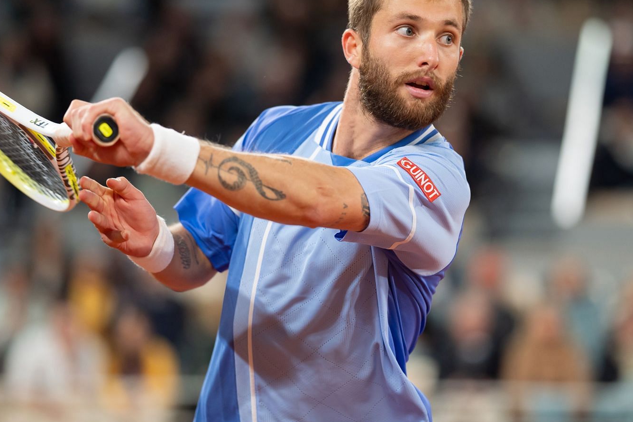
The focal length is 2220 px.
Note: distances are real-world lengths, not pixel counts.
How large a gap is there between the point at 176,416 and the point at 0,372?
282 cm

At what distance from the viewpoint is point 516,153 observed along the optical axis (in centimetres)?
2476

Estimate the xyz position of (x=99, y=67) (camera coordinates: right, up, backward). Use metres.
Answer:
(-2.58, 1.71, -26.38)

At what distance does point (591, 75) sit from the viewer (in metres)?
25.2

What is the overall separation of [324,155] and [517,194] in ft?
53.6

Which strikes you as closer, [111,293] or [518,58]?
[111,293]

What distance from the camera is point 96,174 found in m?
21.8

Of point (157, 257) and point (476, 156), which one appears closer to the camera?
point (157, 257)

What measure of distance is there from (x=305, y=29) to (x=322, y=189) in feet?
63.5

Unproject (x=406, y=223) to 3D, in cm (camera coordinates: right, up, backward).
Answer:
(25, -4, -625)

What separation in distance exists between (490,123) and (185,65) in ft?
11.6

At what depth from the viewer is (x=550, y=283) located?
1867 centimetres

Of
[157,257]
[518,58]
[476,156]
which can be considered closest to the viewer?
[157,257]

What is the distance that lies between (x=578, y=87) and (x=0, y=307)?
922 cm

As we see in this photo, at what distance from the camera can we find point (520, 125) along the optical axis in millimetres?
25816

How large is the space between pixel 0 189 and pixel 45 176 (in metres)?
14.5

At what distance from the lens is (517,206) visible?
23150 millimetres

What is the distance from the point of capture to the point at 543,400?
48.2 ft

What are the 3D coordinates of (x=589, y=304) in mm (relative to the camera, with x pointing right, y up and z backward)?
(2186, -747, -17758)

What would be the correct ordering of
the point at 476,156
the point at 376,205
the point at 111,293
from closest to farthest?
the point at 376,205 < the point at 111,293 < the point at 476,156

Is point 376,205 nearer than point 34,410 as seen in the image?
Yes

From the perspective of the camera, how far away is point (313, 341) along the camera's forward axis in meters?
6.90

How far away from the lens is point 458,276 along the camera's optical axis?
19.3 meters
